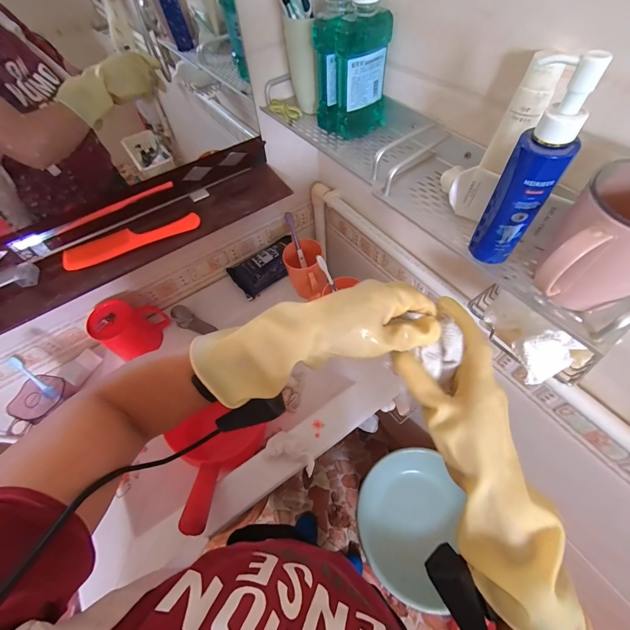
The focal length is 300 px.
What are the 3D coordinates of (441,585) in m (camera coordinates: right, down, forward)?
(0.105, 0.225, 0.252)

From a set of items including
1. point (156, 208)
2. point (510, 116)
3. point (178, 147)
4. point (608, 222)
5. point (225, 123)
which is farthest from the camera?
point (178, 147)

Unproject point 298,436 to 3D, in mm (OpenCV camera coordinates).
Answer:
(-29, 206, 515)

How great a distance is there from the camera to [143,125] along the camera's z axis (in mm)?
2246

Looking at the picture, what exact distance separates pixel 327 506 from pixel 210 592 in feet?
3.785

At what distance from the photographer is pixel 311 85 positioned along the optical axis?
478mm

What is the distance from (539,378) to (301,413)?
43.1cm

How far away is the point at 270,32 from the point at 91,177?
737 mm

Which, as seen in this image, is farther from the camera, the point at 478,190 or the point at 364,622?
the point at 478,190

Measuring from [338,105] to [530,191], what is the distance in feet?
1.021

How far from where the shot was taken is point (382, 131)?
0.463 m

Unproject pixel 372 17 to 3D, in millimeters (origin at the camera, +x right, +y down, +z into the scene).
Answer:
(69, -354, 361)

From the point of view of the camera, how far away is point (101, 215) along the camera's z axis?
19.70 inches

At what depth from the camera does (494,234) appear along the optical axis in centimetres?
29.2

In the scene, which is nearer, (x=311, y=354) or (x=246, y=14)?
(x=311, y=354)

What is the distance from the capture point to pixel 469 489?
0.825ft

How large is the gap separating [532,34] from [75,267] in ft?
2.122

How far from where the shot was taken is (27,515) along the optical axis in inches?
6.61

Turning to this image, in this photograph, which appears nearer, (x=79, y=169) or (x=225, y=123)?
(x=79, y=169)

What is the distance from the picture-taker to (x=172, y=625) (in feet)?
0.584

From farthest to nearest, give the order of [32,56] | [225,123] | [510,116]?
[225,123] > [32,56] > [510,116]

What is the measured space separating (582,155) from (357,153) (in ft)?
0.855

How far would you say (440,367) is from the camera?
0.290 m
